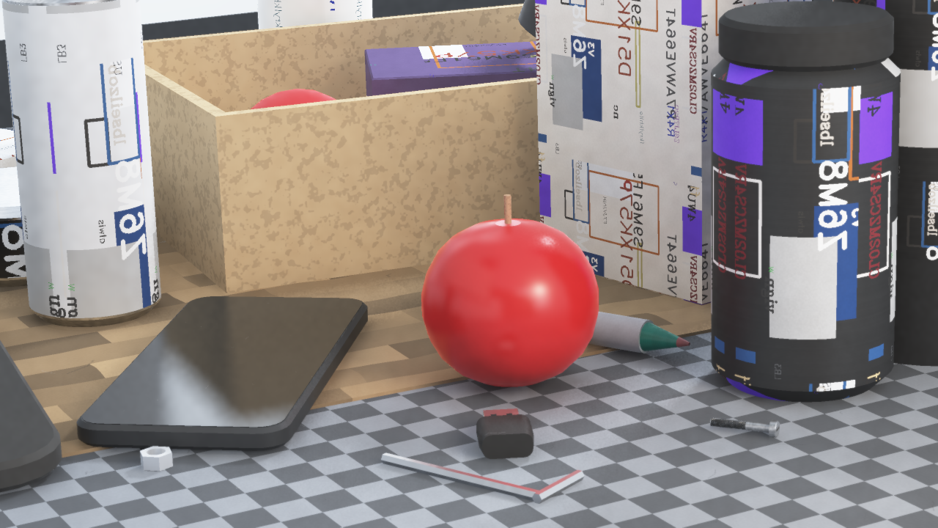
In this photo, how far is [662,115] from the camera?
847mm

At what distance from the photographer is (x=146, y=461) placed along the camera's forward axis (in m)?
0.697

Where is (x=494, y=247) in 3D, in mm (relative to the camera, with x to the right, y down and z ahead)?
(9, -6, 741)

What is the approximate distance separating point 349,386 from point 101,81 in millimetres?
160

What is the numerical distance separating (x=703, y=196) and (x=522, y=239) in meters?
0.123

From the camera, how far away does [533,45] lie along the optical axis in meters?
1.061

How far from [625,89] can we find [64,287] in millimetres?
237

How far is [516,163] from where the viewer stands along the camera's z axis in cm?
93.0

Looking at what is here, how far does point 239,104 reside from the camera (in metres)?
1.078

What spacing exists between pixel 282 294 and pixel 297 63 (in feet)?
0.752

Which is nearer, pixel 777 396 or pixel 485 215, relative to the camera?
pixel 777 396

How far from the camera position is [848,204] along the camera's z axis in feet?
2.359

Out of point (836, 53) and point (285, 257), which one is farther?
point (285, 257)

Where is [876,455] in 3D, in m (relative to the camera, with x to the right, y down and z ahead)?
(0.132, 0.062, 0.691)

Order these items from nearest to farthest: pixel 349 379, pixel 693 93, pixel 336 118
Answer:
1. pixel 349 379
2. pixel 693 93
3. pixel 336 118

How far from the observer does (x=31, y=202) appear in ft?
2.754

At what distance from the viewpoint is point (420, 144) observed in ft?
2.983

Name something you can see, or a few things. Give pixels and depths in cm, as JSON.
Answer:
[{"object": "phone", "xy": [226, 375], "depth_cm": 76.1}, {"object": "bolt", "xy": [748, 425], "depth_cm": 71.2}]
